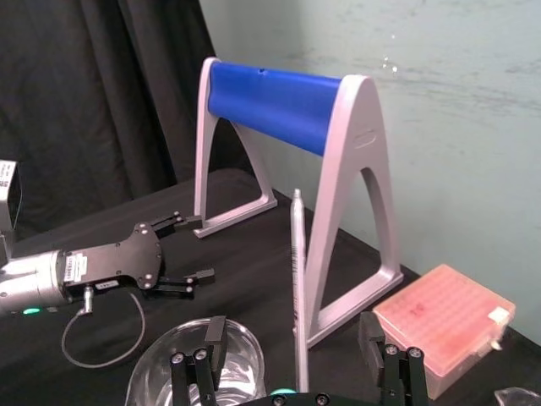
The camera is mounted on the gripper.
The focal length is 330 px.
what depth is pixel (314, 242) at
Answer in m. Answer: around 0.323 metres
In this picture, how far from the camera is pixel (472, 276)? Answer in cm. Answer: around 68.5 centimetres
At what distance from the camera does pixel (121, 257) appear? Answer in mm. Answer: around 349 millimetres
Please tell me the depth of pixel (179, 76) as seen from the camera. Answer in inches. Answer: around 32.9 inches
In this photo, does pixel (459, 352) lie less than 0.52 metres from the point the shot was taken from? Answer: yes
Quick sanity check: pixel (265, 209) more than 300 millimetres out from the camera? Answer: yes
